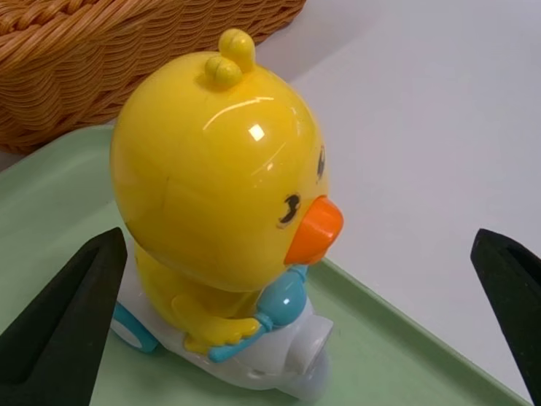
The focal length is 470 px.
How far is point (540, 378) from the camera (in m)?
0.094
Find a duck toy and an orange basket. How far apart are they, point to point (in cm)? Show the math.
Duck toy: pixel (231, 216), depth ≈ 10.0 cm
Orange basket: pixel (30, 60), depth ≈ 15.8 cm
Gap across the image ≈ 9.2 cm
Depth gap = 15.8 - 10.0 = 5.8 cm
Total distance = sqrt(gap across the image^2 + depth gap^2) = sqrt(9.2^2 + 5.8^2) = 10.9 cm
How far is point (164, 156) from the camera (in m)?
0.098
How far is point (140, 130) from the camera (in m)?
0.101
